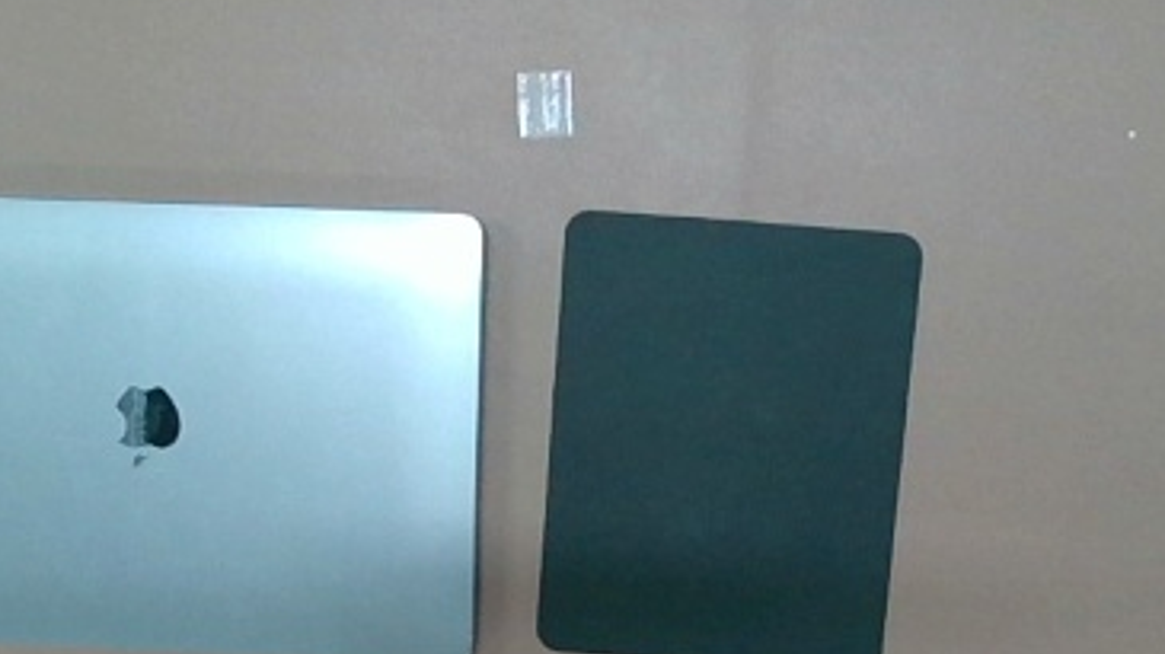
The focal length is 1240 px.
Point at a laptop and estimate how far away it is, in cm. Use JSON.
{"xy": [145, 425], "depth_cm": 57.3}
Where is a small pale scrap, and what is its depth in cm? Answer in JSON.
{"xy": [541, 90], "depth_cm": 56.0}
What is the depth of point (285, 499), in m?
0.575
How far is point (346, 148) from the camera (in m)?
0.566
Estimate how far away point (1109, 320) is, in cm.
56.2
